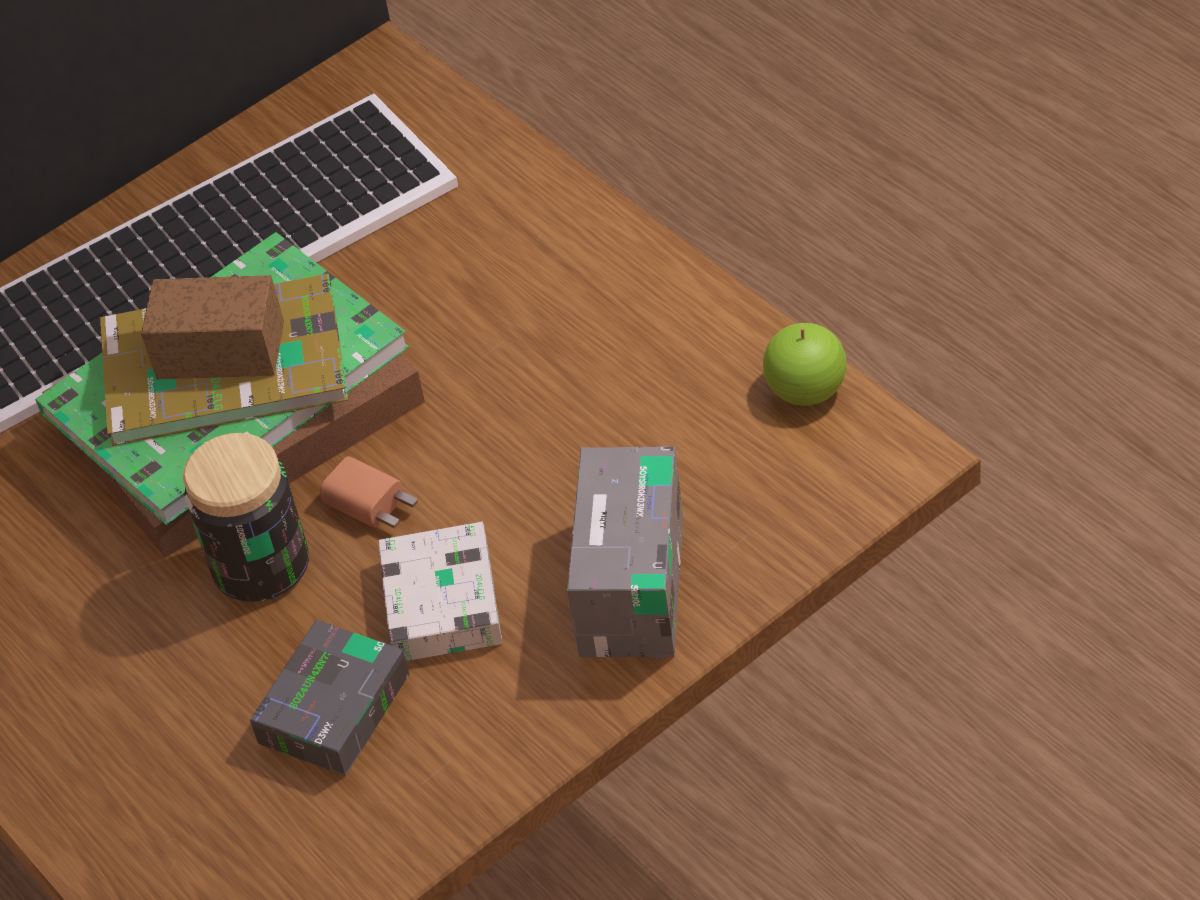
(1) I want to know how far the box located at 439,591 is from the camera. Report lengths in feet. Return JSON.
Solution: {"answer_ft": 6.1}
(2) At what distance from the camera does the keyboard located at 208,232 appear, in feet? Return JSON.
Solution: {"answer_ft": 7.0}
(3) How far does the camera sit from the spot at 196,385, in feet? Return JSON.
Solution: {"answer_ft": 6.4}
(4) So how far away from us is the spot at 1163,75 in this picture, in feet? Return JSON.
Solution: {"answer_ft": 10.0}
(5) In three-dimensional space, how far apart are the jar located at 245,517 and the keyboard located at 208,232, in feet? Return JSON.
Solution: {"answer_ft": 1.2}
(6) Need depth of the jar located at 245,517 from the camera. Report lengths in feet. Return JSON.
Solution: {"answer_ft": 6.0}
